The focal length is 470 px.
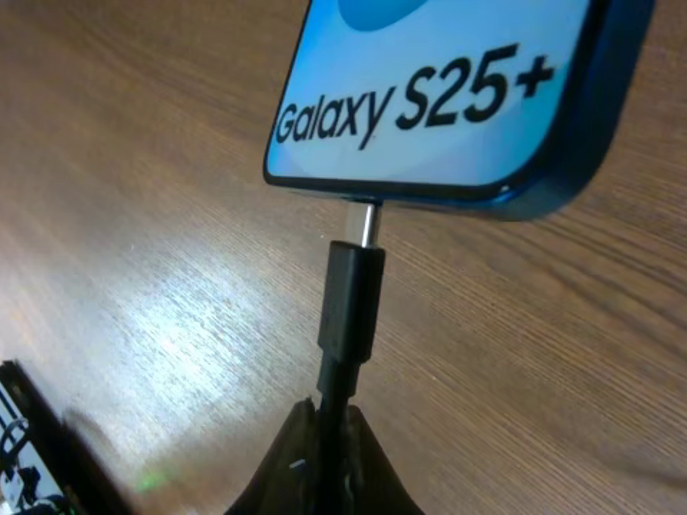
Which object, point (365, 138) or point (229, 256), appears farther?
point (229, 256)

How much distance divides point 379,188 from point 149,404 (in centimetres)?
35.1

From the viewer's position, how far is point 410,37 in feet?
0.227

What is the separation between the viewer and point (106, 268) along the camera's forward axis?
1.295ft

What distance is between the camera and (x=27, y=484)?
382 mm

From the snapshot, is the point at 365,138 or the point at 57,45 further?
the point at 57,45

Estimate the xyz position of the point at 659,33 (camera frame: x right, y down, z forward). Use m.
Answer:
(0.138, -0.098, 0.203)

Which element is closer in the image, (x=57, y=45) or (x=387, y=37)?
(x=387, y=37)

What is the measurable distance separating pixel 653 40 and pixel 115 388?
42.2cm

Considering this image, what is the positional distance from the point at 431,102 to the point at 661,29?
0.206 m

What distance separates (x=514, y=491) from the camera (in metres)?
0.222

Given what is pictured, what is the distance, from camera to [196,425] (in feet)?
1.081

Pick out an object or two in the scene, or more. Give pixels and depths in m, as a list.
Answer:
- charger [349, 303]: 0.087 m

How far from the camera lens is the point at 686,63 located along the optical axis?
19.8 cm

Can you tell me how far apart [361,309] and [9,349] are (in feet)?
1.734

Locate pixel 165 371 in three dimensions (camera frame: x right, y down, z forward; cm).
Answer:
(-13.5, 8.7, 34.9)

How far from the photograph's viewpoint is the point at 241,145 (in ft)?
1.061

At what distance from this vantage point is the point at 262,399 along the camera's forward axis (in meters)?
0.301
